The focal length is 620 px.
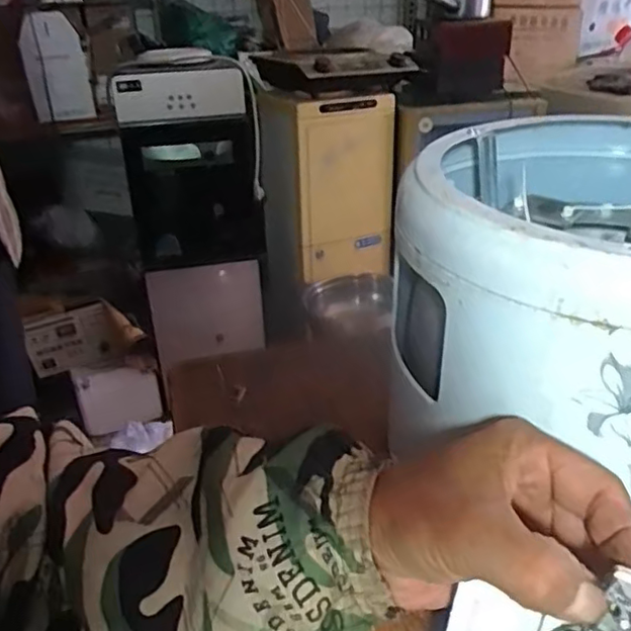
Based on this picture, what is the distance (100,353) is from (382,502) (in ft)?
4.767

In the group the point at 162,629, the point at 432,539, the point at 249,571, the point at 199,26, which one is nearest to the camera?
the point at 432,539

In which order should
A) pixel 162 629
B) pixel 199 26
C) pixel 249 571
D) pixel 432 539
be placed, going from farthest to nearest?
1. pixel 199 26
2. pixel 162 629
3. pixel 249 571
4. pixel 432 539

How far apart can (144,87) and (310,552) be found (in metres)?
1.282

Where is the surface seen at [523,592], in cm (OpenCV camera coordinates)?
(7.2, 9.6, 21.6)

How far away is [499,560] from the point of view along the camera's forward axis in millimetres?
224

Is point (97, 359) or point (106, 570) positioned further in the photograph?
point (97, 359)

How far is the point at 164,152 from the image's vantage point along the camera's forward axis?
1.449 metres

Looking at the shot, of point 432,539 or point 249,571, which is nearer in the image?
point 432,539

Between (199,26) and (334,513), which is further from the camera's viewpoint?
(199,26)

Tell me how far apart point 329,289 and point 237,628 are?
1516mm

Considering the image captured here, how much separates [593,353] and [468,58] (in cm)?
174.9

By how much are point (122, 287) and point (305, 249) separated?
745 mm

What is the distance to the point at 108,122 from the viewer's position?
173.1cm

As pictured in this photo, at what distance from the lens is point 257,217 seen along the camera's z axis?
5.553ft

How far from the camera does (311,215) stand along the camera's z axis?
1.675 metres

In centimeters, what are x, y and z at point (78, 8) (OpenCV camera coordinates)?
(-63.6, -82.3, 166.5)

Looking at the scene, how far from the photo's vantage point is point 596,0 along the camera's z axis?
2.246m

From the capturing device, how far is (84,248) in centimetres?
202.3

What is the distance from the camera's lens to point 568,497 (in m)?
0.262

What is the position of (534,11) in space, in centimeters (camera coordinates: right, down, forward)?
(75.0, -104.1, 212.4)

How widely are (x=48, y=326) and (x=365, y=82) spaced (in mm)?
1005

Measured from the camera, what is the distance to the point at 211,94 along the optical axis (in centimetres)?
138.4
